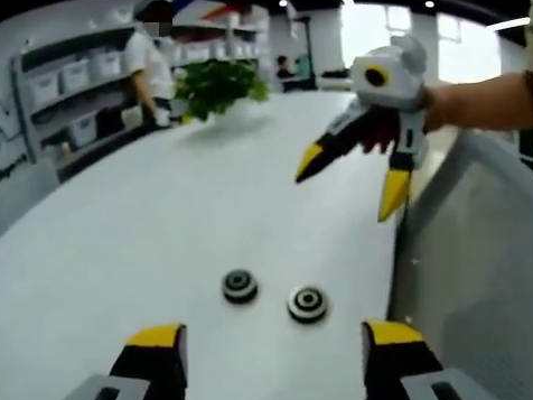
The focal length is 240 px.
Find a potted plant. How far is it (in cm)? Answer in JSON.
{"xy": [214, 87], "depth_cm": 73.9}
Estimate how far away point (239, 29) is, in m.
2.85
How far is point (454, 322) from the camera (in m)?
0.18
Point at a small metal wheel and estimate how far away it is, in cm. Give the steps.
Location: (240, 287)
Endpoints: (239, 270), (239, 304)
Span in the image = 304 − 270 = 34 px
Real span ≈ 4.0 cm
Depth = focal length × real span ÷ span in the image = 240 × 4.0 ÷ 34 = 28.2 cm
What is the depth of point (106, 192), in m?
0.58
